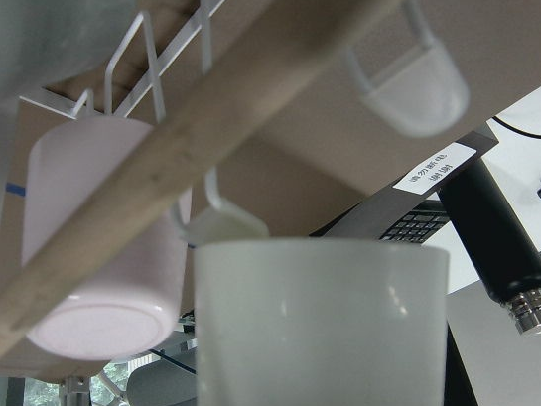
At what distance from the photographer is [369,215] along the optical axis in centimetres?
54.0

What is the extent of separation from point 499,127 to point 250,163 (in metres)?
0.366

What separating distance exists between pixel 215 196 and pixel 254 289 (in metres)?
0.043

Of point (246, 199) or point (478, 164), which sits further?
point (478, 164)

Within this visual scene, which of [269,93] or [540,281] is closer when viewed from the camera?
[269,93]

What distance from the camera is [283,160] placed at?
14.49 inches

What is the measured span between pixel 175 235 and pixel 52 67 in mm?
85

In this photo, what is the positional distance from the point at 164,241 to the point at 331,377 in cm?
10.6

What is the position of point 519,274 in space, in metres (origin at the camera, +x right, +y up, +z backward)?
(0.271, -0.078, -0.499)

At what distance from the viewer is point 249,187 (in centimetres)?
38.7

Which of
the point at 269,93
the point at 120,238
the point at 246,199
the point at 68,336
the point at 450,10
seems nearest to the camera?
the point at 269,93

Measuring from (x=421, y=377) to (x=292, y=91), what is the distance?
0.221ft

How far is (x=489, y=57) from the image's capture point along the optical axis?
321mm

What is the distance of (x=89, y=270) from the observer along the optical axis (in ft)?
0.348

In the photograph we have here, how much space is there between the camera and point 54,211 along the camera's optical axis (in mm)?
174

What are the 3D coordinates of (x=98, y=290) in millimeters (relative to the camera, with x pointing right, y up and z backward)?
(-58, -29, -154)

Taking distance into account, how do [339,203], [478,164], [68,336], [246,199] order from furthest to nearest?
[478,164]
[339,203]
[246,199]
[68,336]

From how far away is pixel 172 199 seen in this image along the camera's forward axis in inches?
3.57

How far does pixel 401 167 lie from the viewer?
0.409 meters

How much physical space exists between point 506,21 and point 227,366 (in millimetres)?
300

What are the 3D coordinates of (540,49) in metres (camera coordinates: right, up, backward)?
(0.191, 0.109, -0.324)

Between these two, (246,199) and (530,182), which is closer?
(246,199)

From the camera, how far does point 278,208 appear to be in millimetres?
424
